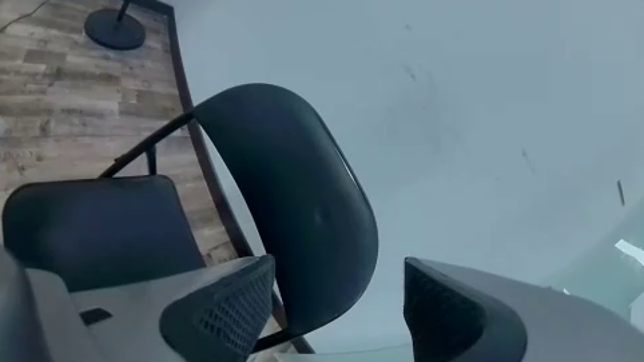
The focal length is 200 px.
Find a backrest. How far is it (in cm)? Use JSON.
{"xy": [303, 197], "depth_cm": 29.2}
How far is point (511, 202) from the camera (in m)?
0.44
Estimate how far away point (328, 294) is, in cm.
27.8
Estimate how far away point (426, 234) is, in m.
0.54
